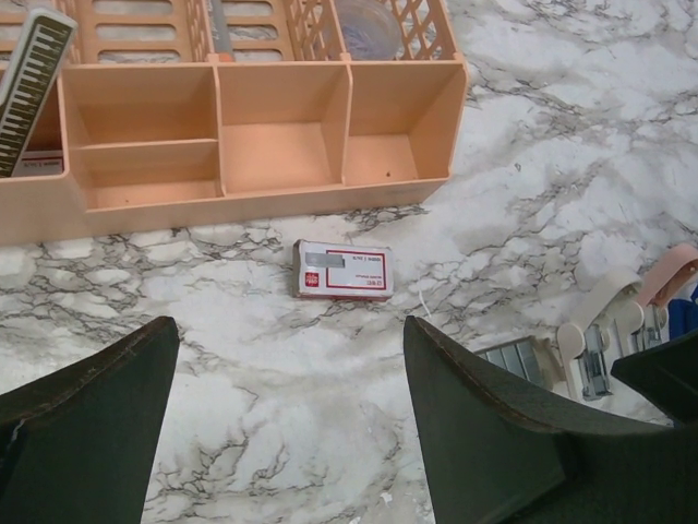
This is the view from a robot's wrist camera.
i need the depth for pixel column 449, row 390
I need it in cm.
Around 10.3 cm.
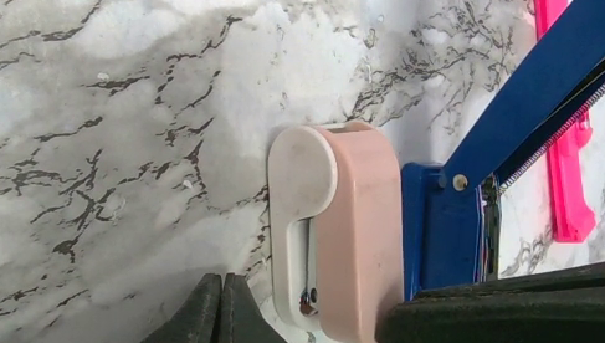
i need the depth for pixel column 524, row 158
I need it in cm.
Around 19.7 cm.
